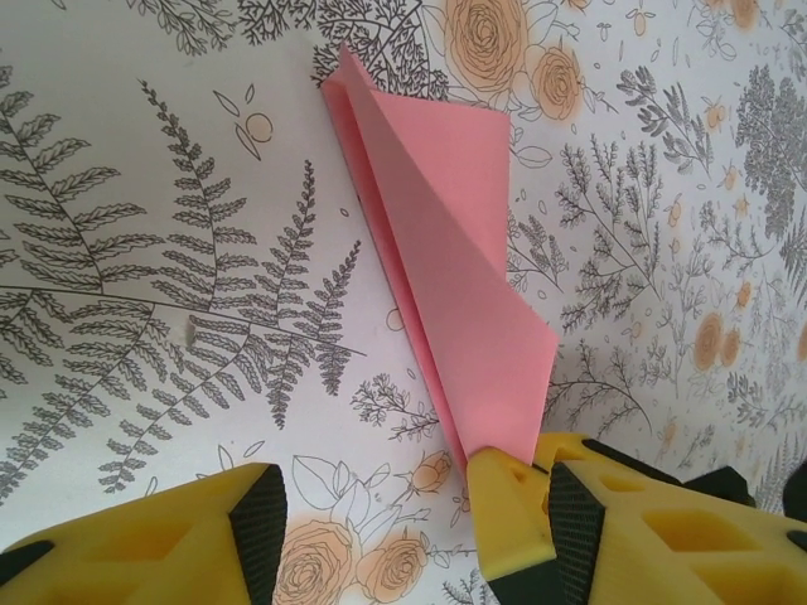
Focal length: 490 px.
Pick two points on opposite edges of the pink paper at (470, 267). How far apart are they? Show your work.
Real span: about 12.0 cm
Edges: (413, 99), (533, 449)
Span in pixels = sqrt((533 - 413)^2 + (449 - 99)^2) = 370 px
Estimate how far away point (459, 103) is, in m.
0.167
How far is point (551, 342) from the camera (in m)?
0.144
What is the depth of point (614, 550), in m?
0.066
